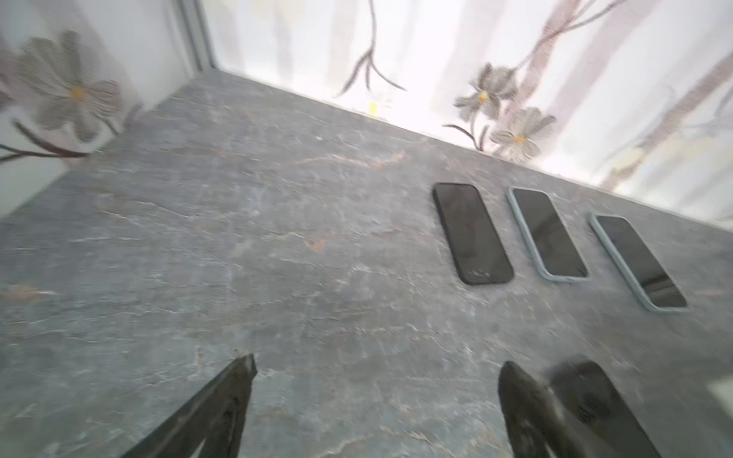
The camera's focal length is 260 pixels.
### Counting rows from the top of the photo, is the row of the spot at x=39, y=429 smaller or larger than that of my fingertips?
larger

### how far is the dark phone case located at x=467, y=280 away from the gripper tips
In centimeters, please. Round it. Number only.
23

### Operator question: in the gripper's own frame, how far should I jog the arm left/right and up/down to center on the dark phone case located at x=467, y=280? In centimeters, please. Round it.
right 11, then down 10

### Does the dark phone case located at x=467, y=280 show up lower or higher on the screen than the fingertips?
higher

